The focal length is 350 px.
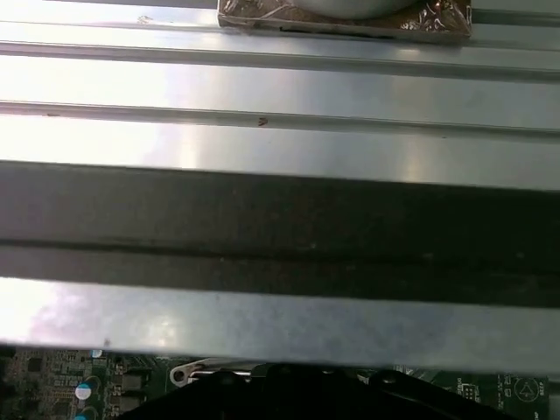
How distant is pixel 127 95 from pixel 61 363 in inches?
6.26

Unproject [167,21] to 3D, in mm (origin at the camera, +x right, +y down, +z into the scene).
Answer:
(-72, -126, 225)

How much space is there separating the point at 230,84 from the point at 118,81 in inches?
2.83

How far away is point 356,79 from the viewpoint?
8.74 inches

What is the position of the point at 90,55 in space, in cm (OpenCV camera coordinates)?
(-12.1, -10.2, 22.2)

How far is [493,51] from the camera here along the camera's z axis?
0.23m

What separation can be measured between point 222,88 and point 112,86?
0.232 feet

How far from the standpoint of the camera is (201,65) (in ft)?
0.73

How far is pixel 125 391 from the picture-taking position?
174 millimetres

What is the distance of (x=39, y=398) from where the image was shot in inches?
6.89

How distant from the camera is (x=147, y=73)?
0.22 metres

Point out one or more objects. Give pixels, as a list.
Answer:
- case wall (280,219)

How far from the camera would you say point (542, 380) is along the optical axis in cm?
17.8

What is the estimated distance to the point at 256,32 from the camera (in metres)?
0.22

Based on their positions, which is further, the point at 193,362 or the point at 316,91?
the point at 316,91

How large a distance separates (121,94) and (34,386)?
172 millimetres

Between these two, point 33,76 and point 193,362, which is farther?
point 33,76

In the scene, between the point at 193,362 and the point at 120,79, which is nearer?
the point at 193,362
